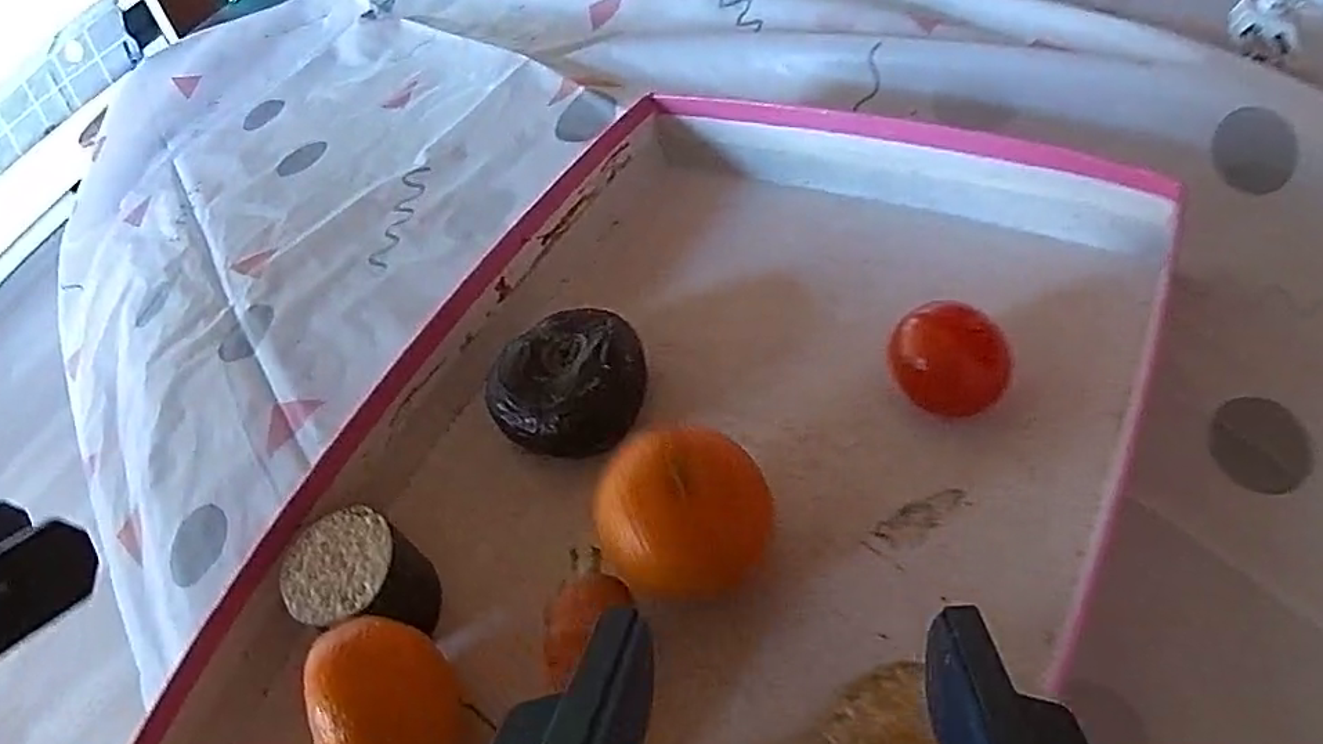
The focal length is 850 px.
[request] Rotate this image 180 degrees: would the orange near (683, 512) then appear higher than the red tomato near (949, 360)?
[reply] Yes.
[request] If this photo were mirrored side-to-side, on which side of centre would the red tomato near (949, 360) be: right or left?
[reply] Left.
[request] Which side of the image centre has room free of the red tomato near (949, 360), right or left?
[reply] Left.
